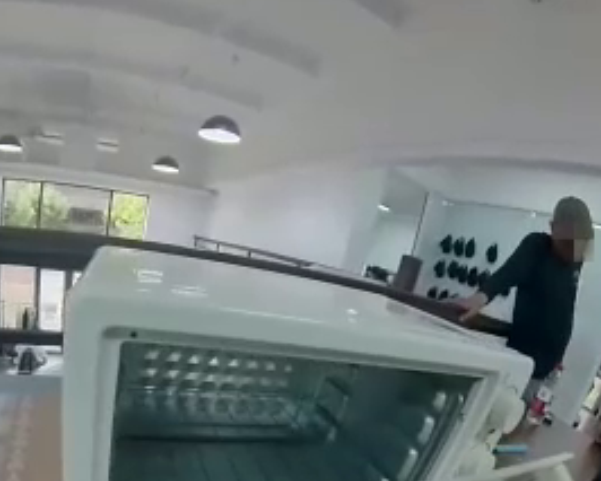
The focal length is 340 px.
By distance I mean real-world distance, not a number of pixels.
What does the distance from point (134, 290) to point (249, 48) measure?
466.6 cm

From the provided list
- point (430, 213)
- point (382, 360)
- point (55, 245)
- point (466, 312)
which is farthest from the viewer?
point (430, 213)

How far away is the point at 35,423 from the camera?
325mm

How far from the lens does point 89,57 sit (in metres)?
3.970

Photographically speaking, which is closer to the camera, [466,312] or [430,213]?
[466,312]

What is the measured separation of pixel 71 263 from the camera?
57.6 centimetres

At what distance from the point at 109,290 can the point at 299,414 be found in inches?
17.51

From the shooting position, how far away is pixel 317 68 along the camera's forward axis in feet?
14.674

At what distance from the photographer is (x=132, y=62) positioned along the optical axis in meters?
4.207

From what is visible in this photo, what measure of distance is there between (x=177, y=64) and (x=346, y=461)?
503.5 centimetres

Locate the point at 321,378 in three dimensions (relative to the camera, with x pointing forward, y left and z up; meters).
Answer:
(0.490, -0.039, -0.200)

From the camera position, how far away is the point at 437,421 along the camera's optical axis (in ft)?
1.049

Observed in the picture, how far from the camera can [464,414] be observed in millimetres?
302

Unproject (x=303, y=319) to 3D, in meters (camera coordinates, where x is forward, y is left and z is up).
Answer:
(0.187, -0.003, -0.042)

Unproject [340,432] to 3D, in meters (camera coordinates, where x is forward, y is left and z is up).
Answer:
(0.429, -0.067, -0.255)

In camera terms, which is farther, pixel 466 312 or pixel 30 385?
pixel 466 312

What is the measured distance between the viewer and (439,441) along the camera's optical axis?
30.9cm

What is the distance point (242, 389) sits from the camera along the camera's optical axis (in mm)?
450

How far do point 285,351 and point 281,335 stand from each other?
0.014 metres

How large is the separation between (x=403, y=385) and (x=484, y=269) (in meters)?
4.603

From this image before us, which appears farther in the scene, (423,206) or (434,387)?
(423,206)

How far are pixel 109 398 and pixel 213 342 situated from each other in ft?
0.205

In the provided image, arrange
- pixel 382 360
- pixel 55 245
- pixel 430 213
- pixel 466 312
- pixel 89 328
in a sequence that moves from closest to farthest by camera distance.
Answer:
pixel 89 328 → pixel 382 360 → pixel 55 245 → pixel 466 312 → pixel 430 213
